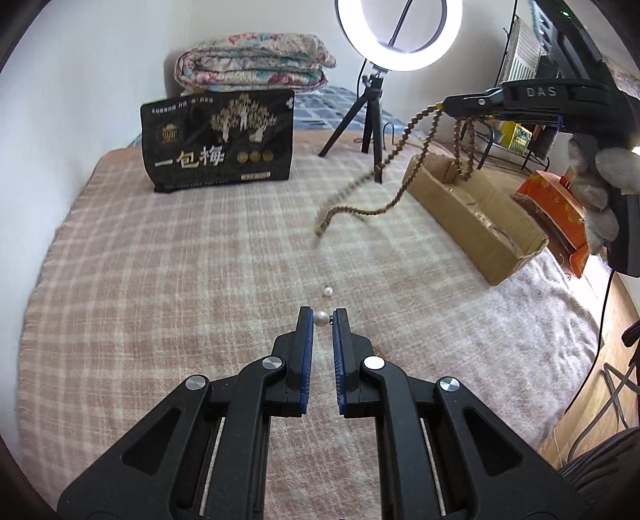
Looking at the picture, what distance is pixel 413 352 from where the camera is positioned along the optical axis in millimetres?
214

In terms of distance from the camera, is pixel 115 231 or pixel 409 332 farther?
pixel 115 231

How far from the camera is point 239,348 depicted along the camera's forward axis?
0.20m

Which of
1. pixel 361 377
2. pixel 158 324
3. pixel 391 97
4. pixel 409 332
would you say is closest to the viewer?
pixel 361 377

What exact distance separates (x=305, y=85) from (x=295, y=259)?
108.7cm

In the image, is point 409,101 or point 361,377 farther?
point 409,101

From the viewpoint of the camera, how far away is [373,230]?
331 mm

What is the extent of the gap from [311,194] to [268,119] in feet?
0.44

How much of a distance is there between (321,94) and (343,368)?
1329mm

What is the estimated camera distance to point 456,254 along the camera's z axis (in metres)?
0.32

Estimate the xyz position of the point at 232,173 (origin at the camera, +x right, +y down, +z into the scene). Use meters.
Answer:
(-0.137, -0.123, 0.353)

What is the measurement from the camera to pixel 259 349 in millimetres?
200

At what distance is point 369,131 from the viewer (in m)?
0.47

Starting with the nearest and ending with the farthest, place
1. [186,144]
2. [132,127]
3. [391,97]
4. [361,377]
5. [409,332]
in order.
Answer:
[361,377]
[409,332]
[186,144]
[132,127]
[391,97]

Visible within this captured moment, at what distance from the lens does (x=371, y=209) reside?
1.202 feet

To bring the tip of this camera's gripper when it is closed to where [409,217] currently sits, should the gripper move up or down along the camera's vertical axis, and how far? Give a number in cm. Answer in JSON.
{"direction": "up", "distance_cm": 9.0}

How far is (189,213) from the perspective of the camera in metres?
0.30

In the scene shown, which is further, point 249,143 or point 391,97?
point 391,97

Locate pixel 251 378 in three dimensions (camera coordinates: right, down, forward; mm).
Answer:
(-21, 38, 66)

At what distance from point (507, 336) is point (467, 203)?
0.966 feet

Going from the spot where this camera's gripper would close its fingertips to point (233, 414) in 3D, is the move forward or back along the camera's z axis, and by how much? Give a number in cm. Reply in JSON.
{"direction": "back", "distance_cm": 8.0}

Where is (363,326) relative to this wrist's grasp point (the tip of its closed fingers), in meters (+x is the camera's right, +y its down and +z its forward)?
(0.042, 0.037, 0.099)

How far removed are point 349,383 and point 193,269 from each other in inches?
8.99

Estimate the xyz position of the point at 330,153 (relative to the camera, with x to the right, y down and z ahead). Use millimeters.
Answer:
(21, -208, 492)

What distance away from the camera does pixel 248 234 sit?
0.29m

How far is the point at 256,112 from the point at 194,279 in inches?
9.73

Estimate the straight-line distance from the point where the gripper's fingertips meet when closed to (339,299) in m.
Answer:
0.12
